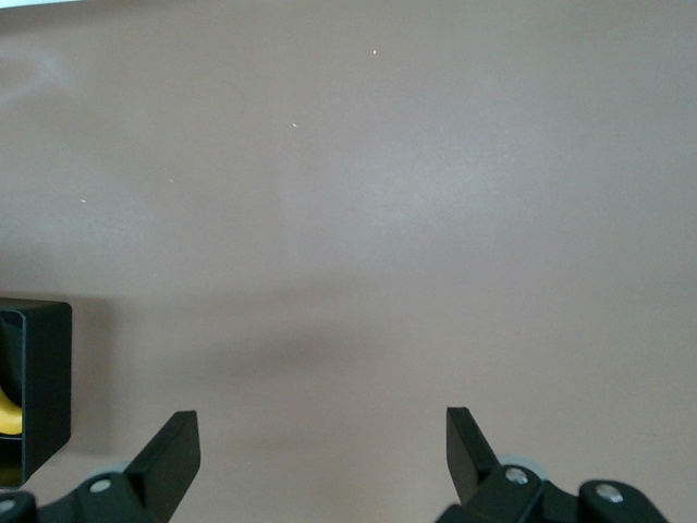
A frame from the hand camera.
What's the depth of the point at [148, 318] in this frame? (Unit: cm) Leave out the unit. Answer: 63.8
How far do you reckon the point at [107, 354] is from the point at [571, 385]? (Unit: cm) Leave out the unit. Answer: 70.8
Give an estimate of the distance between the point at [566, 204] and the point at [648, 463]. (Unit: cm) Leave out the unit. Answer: 41.5
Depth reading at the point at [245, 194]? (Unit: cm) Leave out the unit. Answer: 61.9
